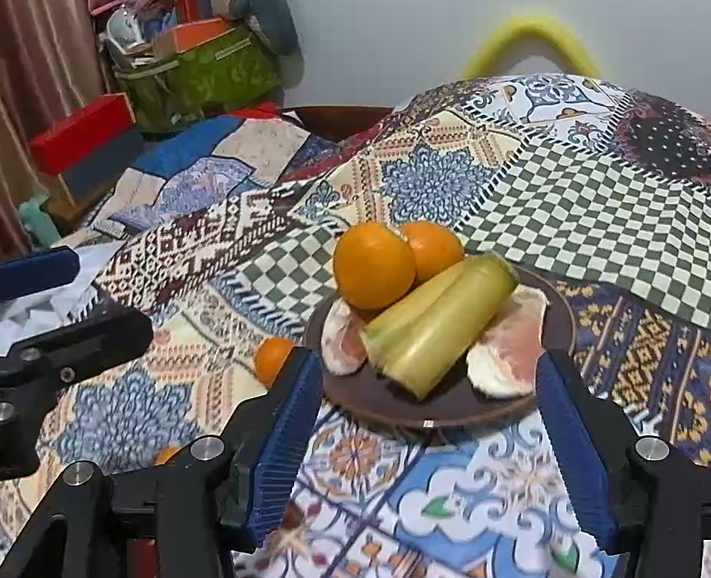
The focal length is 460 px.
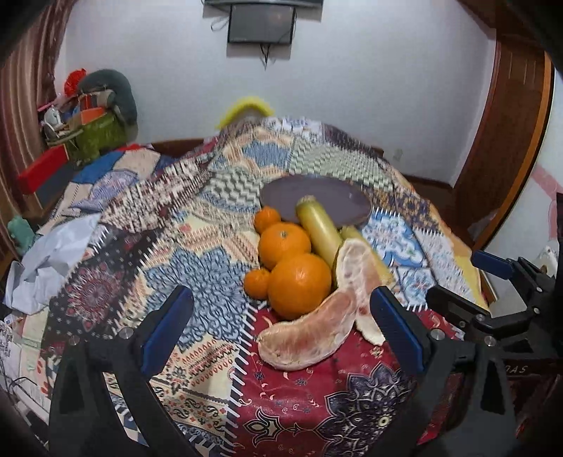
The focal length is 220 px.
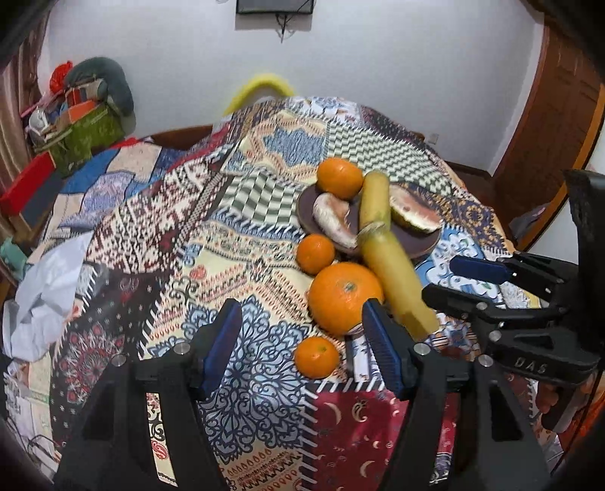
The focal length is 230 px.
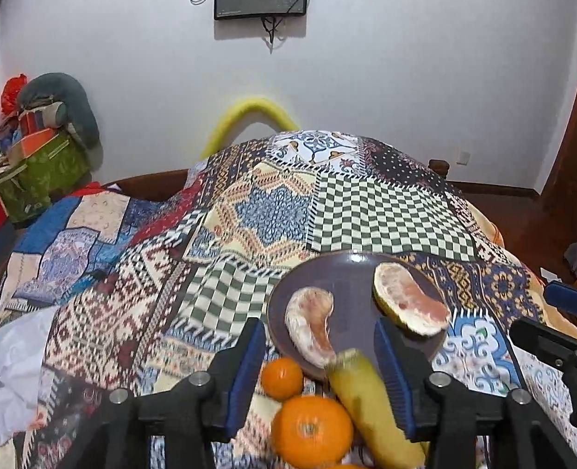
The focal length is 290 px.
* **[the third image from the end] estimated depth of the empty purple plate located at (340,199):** 38 cm
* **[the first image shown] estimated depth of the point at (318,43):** 156 cm
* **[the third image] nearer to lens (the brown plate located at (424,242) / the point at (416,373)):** The point at (416,373)
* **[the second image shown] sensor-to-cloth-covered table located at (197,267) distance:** 23 cm
